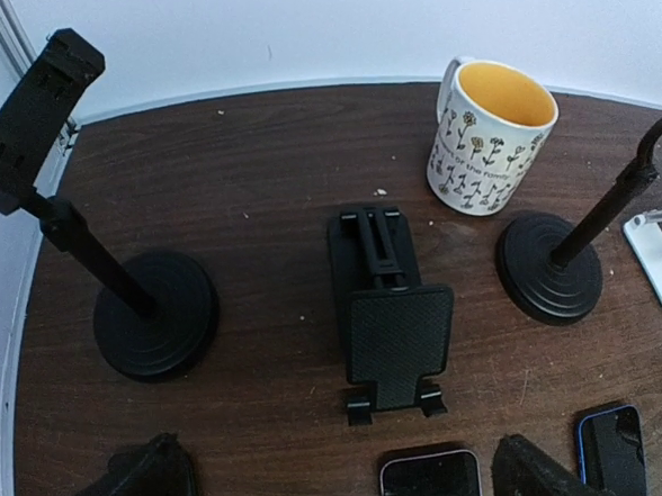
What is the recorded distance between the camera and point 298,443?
242 millimetres

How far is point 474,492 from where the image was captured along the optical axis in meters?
0.214

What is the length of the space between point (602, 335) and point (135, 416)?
40.6cm

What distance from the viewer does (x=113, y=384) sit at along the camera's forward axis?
0.849 ft

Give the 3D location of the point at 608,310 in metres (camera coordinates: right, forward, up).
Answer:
(0.264, 0.291, -0.057)

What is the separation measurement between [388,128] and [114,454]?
405mm

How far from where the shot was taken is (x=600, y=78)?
0.465m

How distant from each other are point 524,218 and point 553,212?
5.7cm

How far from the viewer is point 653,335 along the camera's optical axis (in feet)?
0.907

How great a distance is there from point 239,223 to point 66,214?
0.180 meters

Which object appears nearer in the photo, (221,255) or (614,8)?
(221,255)

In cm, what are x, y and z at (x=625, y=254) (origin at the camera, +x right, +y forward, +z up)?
(31.6, 32.3, -0.3)

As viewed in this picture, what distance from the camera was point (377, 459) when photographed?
0.776 feet

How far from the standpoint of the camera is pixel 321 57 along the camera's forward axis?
43.8 centimetres

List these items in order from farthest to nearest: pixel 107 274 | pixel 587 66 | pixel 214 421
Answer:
pixel 587 66 > pixel 214 421 > pixel 107 274

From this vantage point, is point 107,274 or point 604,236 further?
point 604,236

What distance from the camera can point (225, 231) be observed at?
0.331 meters

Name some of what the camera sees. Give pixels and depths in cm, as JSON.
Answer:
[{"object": "pole stand", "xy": [152, 310], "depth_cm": 27.1}]
